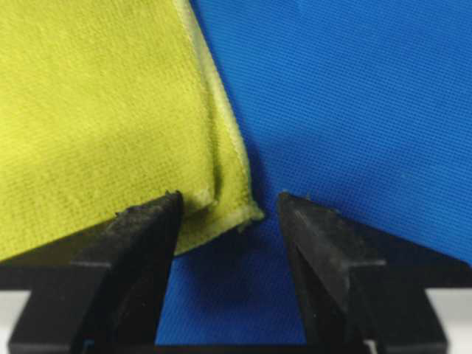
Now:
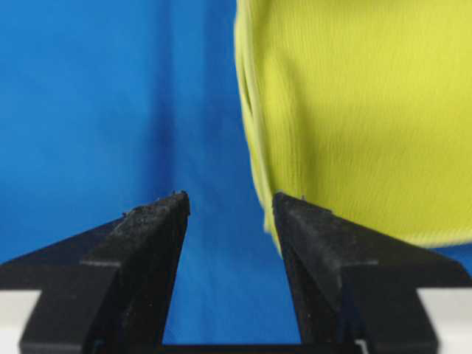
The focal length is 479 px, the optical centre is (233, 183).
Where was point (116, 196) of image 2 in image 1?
out of view
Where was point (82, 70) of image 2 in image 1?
out of view
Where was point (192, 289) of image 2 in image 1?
out of view
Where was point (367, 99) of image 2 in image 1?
out of view
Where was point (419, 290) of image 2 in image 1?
on the gripper
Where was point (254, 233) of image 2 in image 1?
out of view
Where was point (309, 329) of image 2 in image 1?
on the gripper
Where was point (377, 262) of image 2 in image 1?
on the gripper
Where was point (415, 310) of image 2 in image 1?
on the gripper
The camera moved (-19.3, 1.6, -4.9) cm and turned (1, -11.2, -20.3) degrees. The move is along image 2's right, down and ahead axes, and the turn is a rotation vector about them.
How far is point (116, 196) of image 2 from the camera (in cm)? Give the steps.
In image 1: out of view, so can't triangulate
Estimated depth ≈ 27.3 cm
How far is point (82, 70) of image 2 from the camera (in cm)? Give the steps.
In image 1: out of view, so can't triangulate
Estimated depth ≈ 29.5 cm
